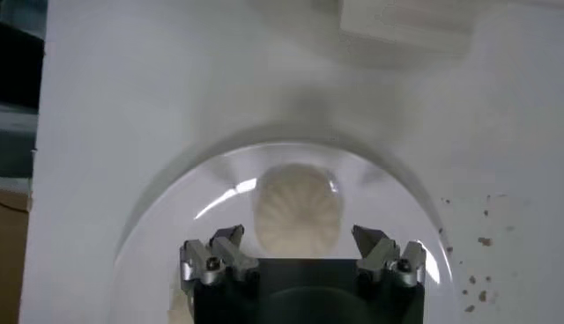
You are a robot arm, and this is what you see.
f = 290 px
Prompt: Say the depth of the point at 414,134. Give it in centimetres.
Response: ~30 centimetres

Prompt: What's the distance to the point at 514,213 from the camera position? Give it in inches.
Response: ~12 inches

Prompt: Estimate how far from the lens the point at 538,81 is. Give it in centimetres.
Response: ~32 centimetres

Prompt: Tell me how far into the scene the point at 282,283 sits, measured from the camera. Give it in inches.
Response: ~6 inches

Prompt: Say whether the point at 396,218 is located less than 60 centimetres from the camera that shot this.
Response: Yes

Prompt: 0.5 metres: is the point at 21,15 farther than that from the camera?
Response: Yes

